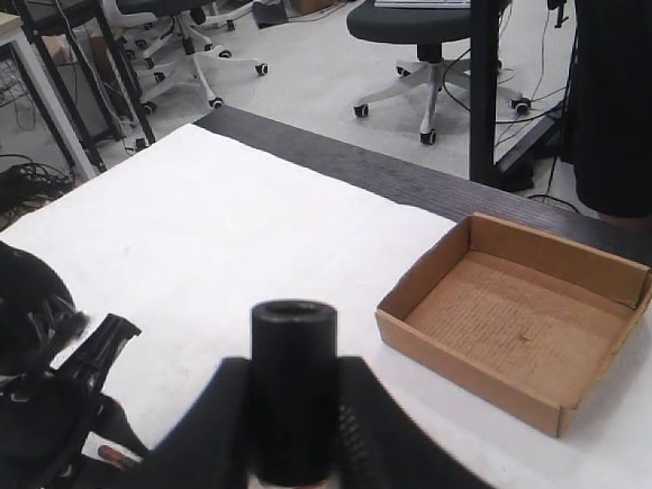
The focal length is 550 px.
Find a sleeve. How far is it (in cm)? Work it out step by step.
Location: (292, 372)
Endpoints: (292, 299), (292, 487)
Apparent size = 487 - 299 = 188 px
Real size: about 3.6 cm
Distance = focal length * real size / apparent size = 550 * 3.6 / 188 = 10.5 cm
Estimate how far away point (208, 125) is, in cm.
86.8
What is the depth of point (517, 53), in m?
2.359
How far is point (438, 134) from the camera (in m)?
2.027
